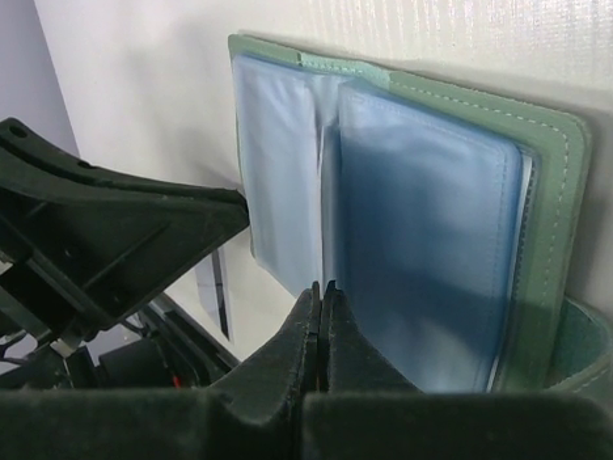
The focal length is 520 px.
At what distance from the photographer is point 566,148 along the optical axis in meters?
0.097

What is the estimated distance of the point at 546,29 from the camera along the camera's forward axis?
0.098 metres

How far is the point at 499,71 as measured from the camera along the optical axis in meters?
0.110

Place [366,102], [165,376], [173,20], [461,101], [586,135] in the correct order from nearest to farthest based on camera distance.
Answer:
[586,135], [461,101], [366,102], [173,20], [165,376]

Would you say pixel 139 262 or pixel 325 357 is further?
pixel 139 262

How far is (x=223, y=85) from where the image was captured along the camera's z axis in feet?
0.784

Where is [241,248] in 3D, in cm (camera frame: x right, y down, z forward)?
(-3.4, 1.0, 27.9)

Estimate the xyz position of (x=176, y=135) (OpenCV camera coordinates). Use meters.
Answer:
(-0.078, -0.057, 0.316)

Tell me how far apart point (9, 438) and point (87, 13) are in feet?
1.480

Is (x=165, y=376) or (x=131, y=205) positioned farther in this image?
(x=165, y=376)

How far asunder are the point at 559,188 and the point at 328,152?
0.074 m

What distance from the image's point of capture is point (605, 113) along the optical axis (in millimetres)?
93

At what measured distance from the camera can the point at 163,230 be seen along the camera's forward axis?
240 mm

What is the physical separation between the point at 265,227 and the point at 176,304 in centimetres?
26.2

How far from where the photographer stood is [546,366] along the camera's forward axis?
0.115m

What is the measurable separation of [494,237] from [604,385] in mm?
38

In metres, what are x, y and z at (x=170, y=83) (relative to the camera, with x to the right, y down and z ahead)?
(-0.076, -0.083, 0.298)

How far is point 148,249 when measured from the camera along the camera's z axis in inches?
9.57

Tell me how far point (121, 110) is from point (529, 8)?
1.222 ft

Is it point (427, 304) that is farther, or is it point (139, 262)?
point (139, 262)

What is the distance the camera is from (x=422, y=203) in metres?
0.131

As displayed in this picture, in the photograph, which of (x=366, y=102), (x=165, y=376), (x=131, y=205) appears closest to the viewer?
(x=366, y=102)
